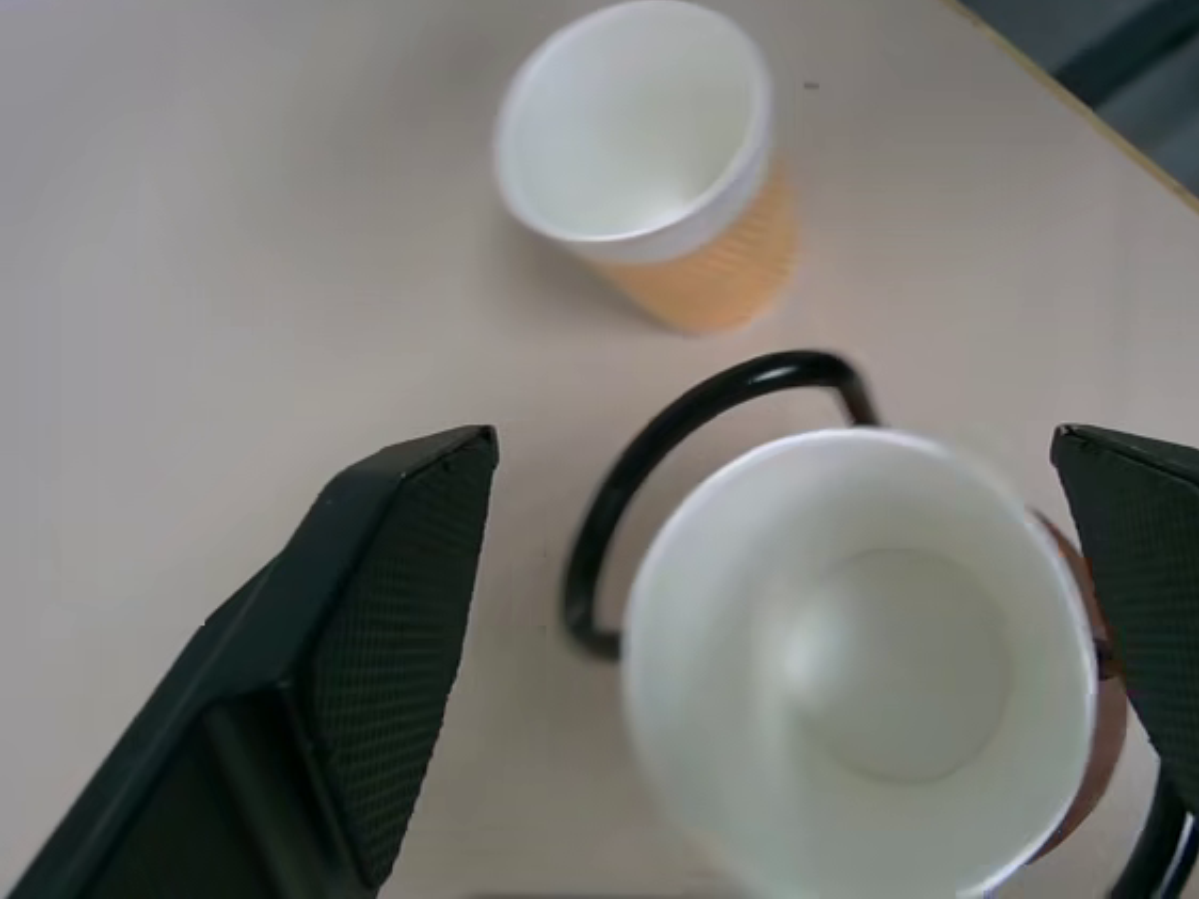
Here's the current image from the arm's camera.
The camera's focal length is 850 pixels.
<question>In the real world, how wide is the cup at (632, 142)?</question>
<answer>0.072 metres</answer>
